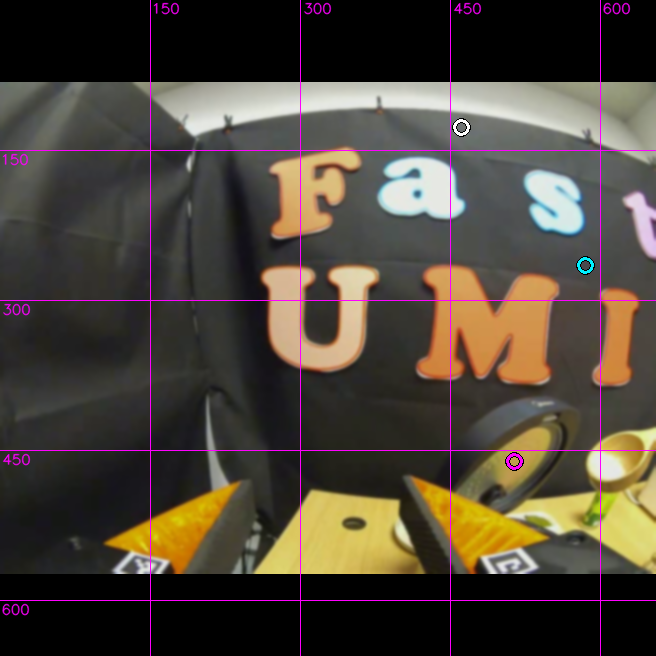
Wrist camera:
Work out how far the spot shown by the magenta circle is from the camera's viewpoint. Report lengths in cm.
Looks like 33.6 cm.
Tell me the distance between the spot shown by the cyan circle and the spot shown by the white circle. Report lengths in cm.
My estimate is 59.0 cm.
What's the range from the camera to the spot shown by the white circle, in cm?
The depth is 72.8 cm.
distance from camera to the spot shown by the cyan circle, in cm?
63.7 cm, roughly.
